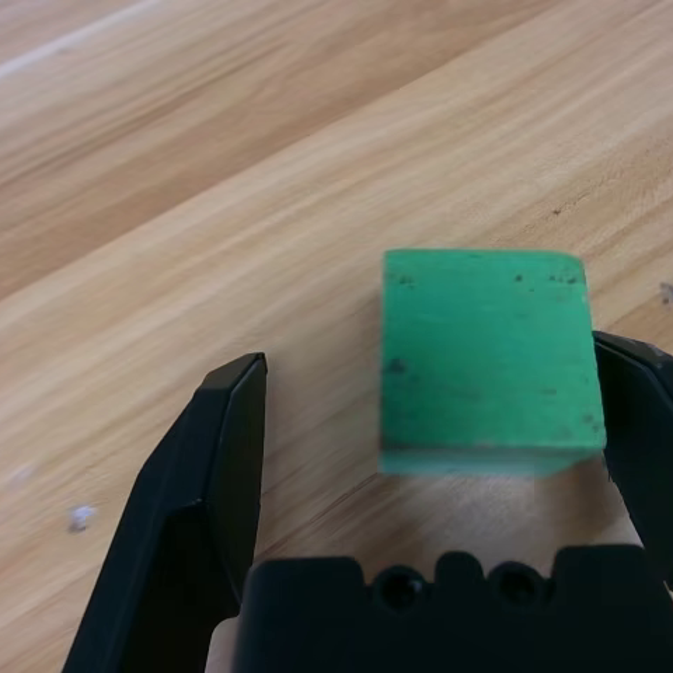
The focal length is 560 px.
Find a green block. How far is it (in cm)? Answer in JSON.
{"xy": [490, 370], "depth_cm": 10.5}
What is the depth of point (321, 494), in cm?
13.2
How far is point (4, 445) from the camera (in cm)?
13.6
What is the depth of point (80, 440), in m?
0.136
